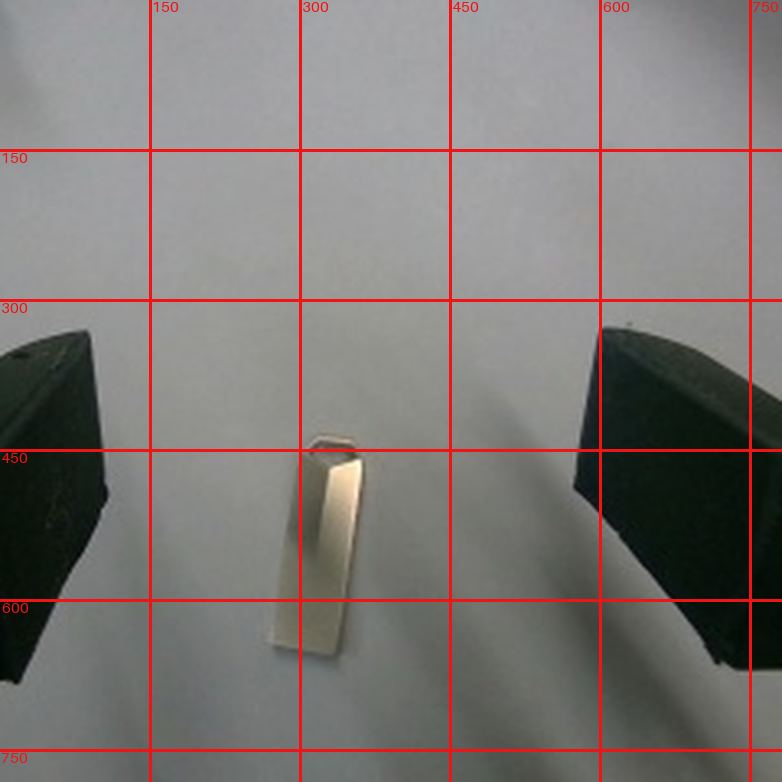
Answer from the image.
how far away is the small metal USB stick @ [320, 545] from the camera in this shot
12.8 centimetres.
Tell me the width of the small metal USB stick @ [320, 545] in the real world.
1.2 centimetres.
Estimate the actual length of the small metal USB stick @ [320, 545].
3.9 centimetres.
